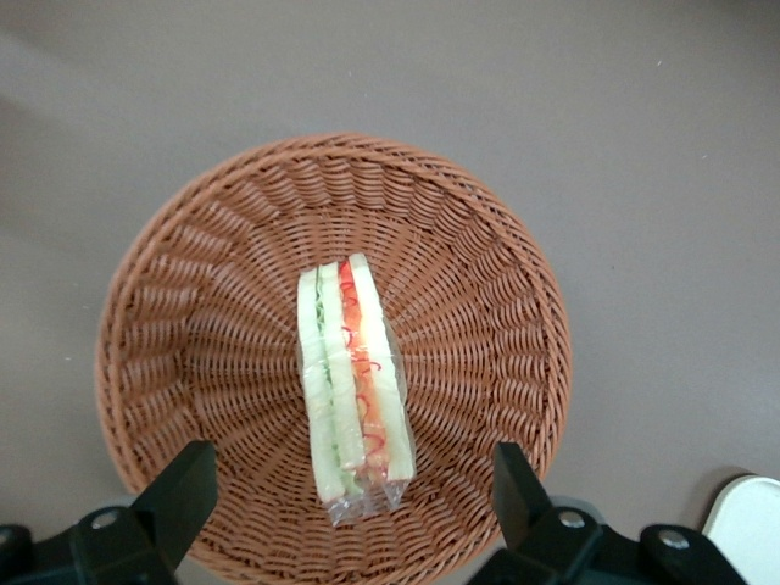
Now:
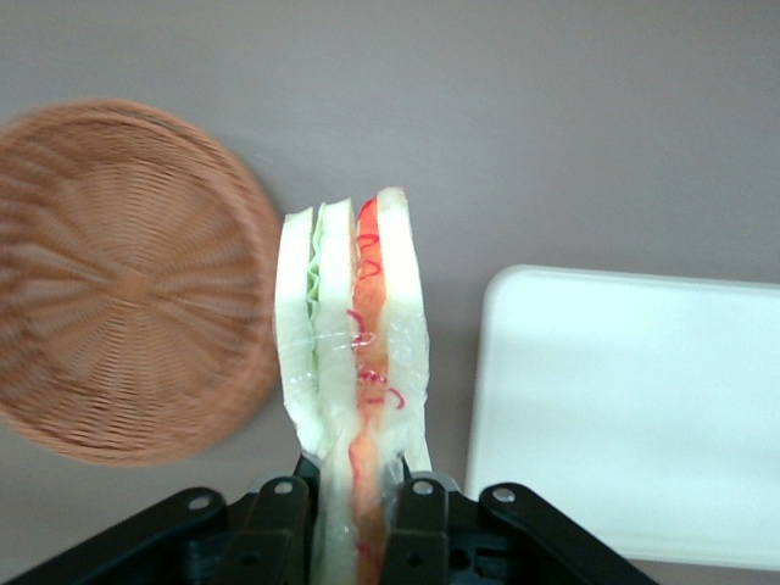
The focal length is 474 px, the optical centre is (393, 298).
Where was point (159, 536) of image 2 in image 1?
on the gripper
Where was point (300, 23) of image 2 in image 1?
[618, 137]
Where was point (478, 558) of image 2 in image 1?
on the gripper
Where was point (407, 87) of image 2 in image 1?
[703, 242]
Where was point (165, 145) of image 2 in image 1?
[458, 220]
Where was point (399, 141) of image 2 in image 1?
[675, 295]
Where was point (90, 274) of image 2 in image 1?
[288, 328]
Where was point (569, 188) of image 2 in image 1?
out of view
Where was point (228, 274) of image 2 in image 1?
[455, 383]
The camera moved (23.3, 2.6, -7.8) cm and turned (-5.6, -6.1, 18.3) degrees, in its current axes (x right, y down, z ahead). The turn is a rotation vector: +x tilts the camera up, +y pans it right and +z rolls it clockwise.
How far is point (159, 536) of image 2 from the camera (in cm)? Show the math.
Same point in image 1: it moves with the camera, so can't triangulate
Depth ≈ 9.9 cm
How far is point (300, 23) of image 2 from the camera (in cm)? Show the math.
Same point in image 1: (618, 137)
Lens distortion: small
With the camera's turn undone = (618, 137) rotated by (5.6, 6.1, -18.3) degrees = (617, -5)
Disparity in x = 617 − 300 = 317 px
Pixels from centre = 617 − 393 = 224 px
Depth = (focal length × move right − pixels from centre × move ahead) ÷ disparity = (474 × 23.3 − 224 × (-7.8)) ÷ 317 = (11044.2 − (-1747.2)) ÷ 317 = 12791.4 ÷ 317 = 40.4 cm
